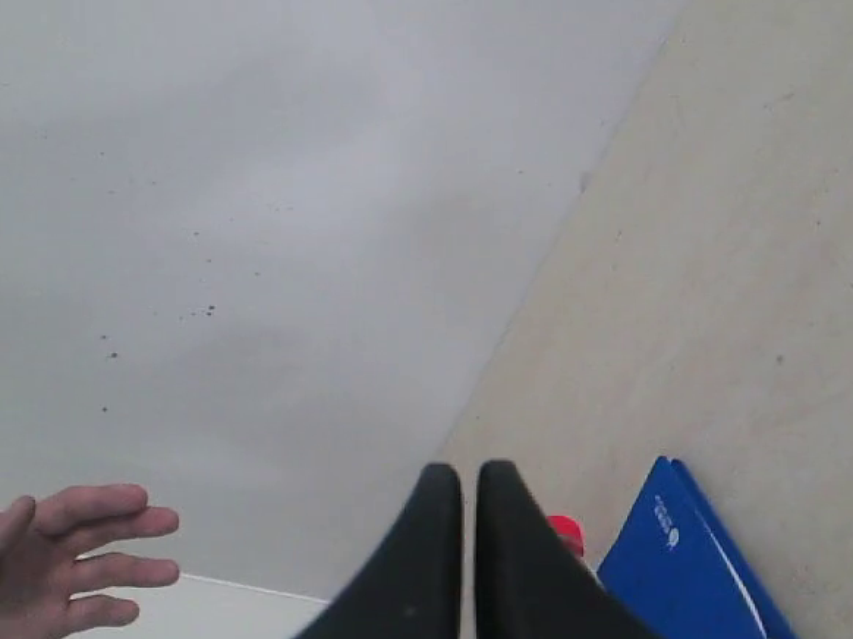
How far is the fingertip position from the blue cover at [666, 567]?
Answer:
12.1 in.
